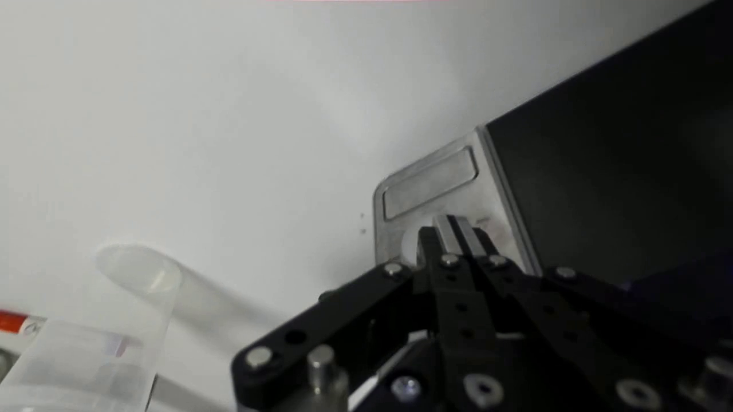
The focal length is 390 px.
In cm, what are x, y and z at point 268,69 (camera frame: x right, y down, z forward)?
(-5.3, -7.7, 22.3)

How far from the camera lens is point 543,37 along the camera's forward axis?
8.31 inches

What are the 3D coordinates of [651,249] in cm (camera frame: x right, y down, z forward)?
(10.5, 1.6, 14.1)

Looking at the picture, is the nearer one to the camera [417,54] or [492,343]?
[492,343]

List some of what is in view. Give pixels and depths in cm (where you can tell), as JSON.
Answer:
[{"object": "whitish round knob", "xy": [409, 245]}, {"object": "rectangular button", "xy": [430, 183], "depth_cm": 22.9}, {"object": "links", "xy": [329, 312], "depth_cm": 10.3}]

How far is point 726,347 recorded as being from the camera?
0.089 m

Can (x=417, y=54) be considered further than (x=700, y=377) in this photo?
Yes

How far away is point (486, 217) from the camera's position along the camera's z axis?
19.0 cm

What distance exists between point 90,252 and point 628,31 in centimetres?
42.0

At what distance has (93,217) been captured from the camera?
1.013 feet

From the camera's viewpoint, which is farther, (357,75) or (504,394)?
(357,75)

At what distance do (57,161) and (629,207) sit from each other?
335 millimetres

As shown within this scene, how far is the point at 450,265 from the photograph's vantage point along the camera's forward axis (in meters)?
0.125

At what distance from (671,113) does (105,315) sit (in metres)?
0.374

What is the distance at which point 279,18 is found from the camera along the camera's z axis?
0.203 m

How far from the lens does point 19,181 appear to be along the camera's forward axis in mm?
281

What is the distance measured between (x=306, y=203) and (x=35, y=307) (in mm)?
323

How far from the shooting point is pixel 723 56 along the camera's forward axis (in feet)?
0.537
